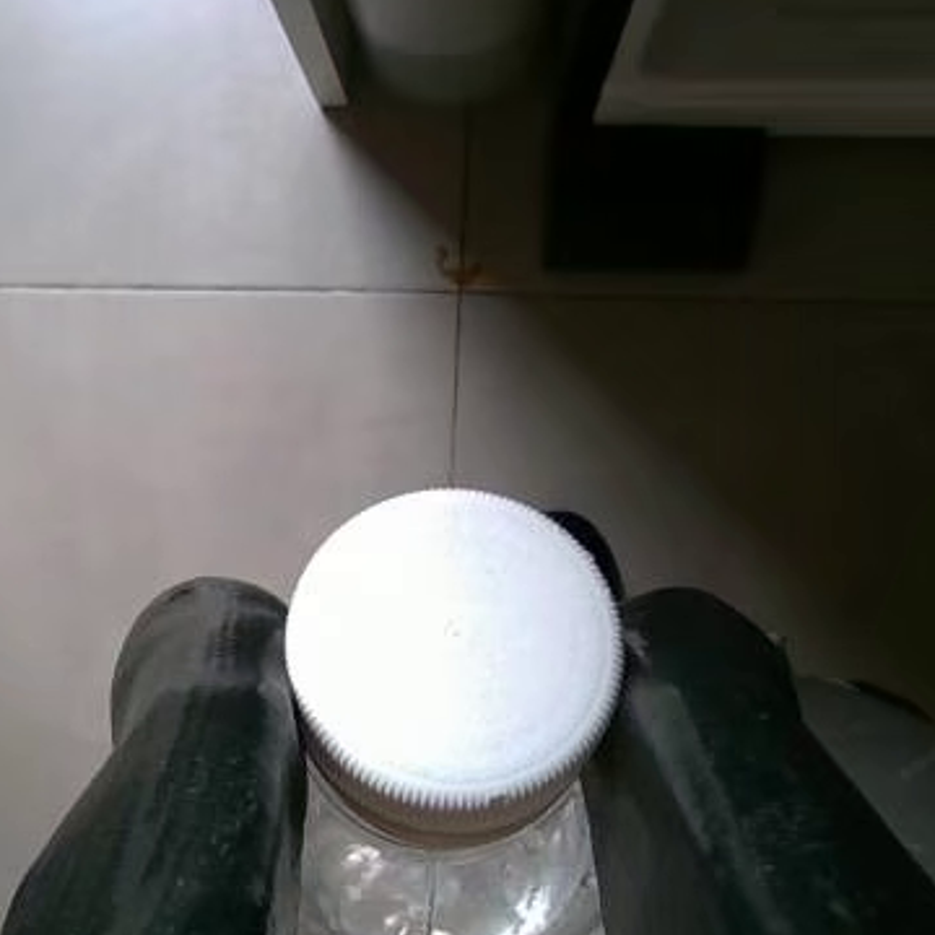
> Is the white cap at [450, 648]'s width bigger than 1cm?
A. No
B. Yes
B.
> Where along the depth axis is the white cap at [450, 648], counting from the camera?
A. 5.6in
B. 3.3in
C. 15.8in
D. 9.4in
B.
